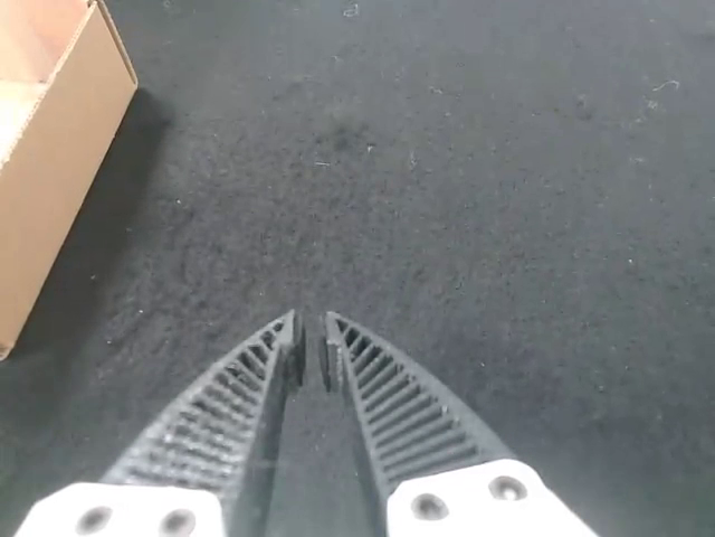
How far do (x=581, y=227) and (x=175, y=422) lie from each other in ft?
0.629

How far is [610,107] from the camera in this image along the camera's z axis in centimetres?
25.9

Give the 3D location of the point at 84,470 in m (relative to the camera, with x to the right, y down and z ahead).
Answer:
(-0.093, 0.073, 0.178)

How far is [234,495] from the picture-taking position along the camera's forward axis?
0.080 m

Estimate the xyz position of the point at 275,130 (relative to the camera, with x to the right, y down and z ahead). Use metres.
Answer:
(-0.038, -0.067, 0.255)

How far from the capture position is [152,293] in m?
0.211

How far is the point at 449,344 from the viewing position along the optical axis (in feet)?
0.649

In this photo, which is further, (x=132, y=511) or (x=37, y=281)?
(x=37, y=281)

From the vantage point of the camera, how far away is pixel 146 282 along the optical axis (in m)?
0.214

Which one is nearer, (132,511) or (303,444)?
(132,511)

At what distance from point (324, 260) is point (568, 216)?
110 mm

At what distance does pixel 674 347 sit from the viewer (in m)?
0.196

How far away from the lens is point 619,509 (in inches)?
6.62

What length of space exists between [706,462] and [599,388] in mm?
41

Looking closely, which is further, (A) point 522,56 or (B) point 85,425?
(A) point 522,56

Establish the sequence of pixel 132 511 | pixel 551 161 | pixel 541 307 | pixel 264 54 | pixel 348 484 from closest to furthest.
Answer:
pixel 132 511 < pixel 348 484 < pixel 541 307 < pixel 551 161 < pixel 264 54

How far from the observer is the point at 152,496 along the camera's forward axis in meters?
0.076

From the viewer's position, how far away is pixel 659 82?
26.7 centimetres

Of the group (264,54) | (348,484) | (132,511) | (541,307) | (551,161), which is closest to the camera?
(132,511)

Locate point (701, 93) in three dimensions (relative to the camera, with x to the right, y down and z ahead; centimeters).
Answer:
(18.2, -8.8, 26.3)

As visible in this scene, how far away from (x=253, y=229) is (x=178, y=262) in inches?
1.37

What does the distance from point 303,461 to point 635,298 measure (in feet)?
0.478

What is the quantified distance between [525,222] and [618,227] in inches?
1.57
